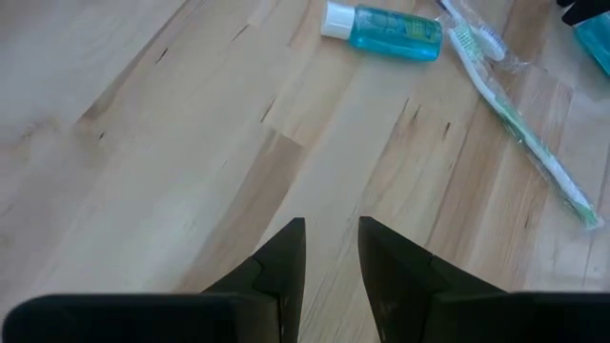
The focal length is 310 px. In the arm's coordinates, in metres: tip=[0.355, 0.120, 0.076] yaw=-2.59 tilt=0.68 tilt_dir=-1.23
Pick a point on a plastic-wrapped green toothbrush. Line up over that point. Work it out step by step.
Plastic-wrapped green toothbrush: at (460, 34)
Going straight down, the gripper lands at: (300, 248)
Error right in the picture ~ 0.127 m
Error up in the picture ~ 0.168 m
Picture right, in the arm's axes = (cos(yaw), sin(yaw)) = (cos(-2.59), sin(-2.59)) = (-0.852, -0.524)
Picture up, in the arm's axes = (-sin(yaw), cos(yaw)) = (0.524, -0.852)
Move = error right * picture right + error up * picture up = 0.127 * (-0.852, -0.524) + 0.168 * (0.524, -0.852) = (-0.020, -0.210) m
New position = tip + move = (0.355, 0.120) + (-0.020, -0.210) = (0.335, -0.090) m
Distance to move = sqrt((-0.020)**2 + (-0.210)**2) = 0.211 m
Lined up before the move (within 0.02 m)? 0.211 >= 0.02, so no
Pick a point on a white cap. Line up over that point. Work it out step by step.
White cap: at (337, 22)
Going straight down, the gripper lands at: (300, 248)
Error right in the picture ~ 0.022 m
Error up in the picture ~ 0.156 m
Picture right, in the arm's axes = (cos(yaw), sin(yaw)) = (cos(-2.59), sin(-2.59)) = (-0.852, -0.524)
Picture up, in the arm's axes = (-sin(yaw), cos(yaw)) = (0.524, -0.852)
Move = error right * picture right + error up * picture up = 0.022 * (-0.852, -0.524) + 0.156 * (0.524, -0.852) = (0.063, -0.144) m
New position = tip + move = (0.355, 0.120) + (0.063, -0.144) = (0.418, -0.024) m
Distance to move = sqrt(0.063**2 + (-0.144)**2) = 0.157 m
Lined up before the move (within 0.02 m)? 0.157 >= 0.02, so no
